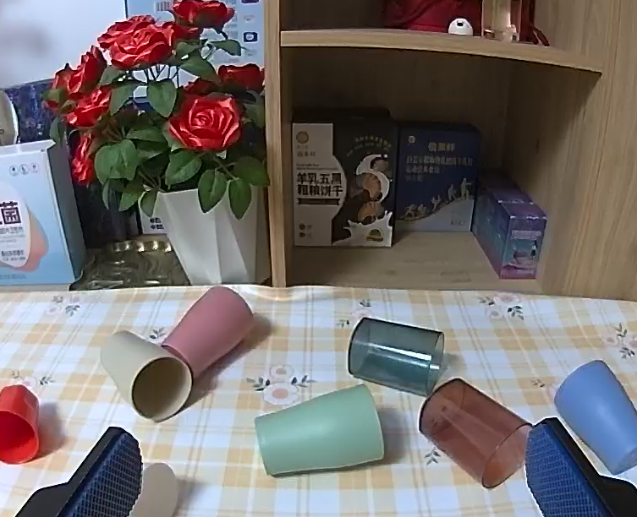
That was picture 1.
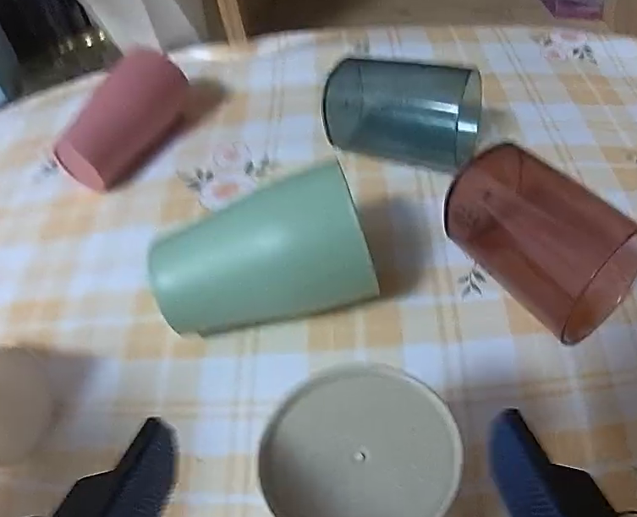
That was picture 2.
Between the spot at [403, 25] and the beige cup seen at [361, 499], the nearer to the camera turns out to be the beige cup seen at [361, 499].
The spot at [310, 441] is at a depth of 5 in.
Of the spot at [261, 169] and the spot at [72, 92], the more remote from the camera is the spot at [72, 92].
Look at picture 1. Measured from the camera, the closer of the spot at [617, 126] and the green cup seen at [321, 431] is the green cup seen at [321, 431].
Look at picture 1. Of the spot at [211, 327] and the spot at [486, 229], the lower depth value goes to the spot at [211, 327].
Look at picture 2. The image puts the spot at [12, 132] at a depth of 19 in.
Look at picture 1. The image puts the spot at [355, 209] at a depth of 35 in.
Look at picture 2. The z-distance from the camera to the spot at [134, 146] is 15 in.
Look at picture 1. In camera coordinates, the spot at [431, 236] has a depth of 37 in.
